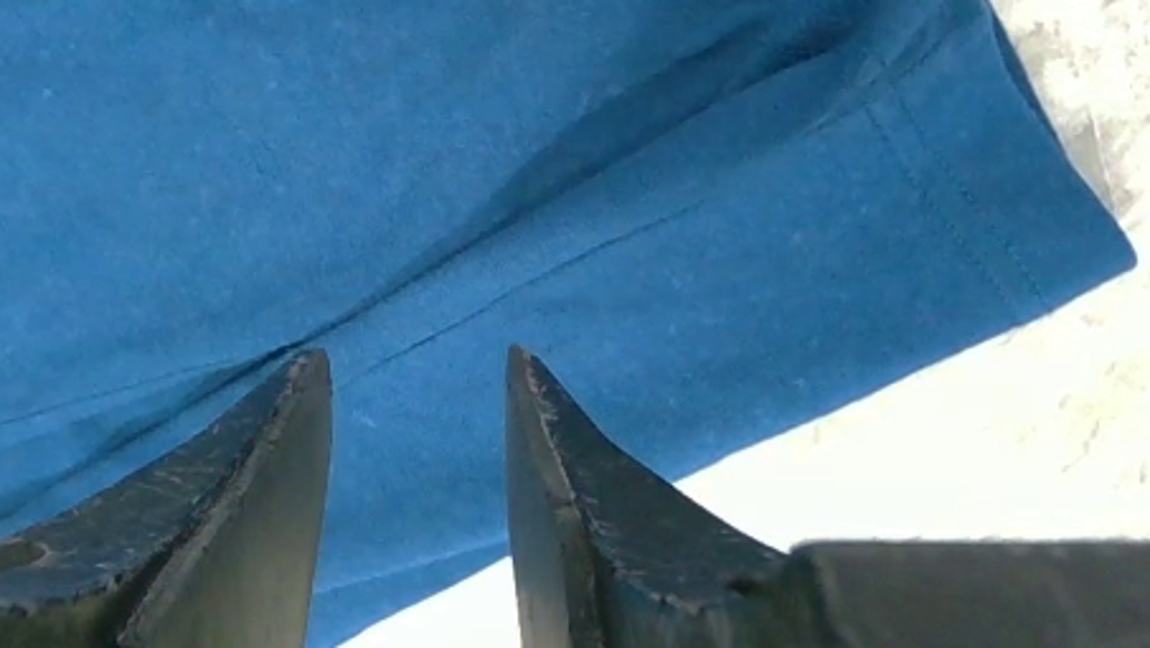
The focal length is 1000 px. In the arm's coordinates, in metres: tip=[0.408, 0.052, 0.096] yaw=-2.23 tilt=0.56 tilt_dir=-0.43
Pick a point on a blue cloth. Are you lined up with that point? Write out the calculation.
Blue cloth: pixel (409, 13)
Going straight down, the gripper lands at: (471, 243)
Gap right in the picture ≈ -0.014 m
Gap up in the picture ≈ 0.046 m
Picture right, in the arm's axes = (cos(yaw), sin(yaw)) = (cos(-2.23), sin(-2.23)) = (-0.612, -0.790)
Picture up, in the arm's axes = (-sin(yaw), cos(yaw)) = (0.790, -0.612)
Move = gap right * picture right + gap up * picture up = -0.014 * (-0.612, -0.790) + 0.046 * (0.790, -0.612) = (0.045, -0.017) m
Target = tip + move = (0.408, 0.052) + (0.045, -0.017) = (0.453, 0.035) m
Length of the move = sqrt(0.045^2 + (-0.017)^2) = 0.048 m
Lined up (within 0.02 m)? 0.048 >= 0.02, so no
